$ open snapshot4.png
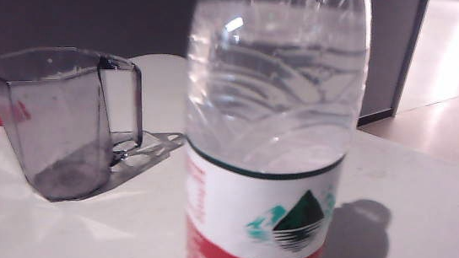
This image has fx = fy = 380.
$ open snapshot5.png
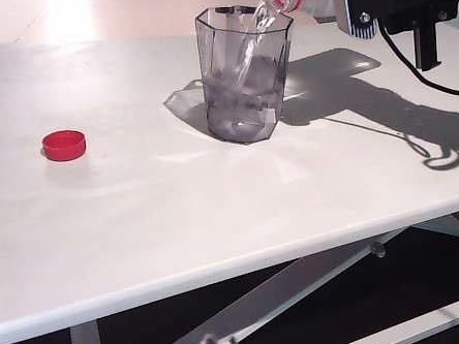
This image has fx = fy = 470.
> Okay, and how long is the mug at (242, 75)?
About 12.3 cm.
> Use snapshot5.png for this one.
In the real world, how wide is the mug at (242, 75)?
The mug at (242, 75): about 7.4 cm.
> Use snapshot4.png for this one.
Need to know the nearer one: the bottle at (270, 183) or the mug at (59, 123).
The bottle, I think.
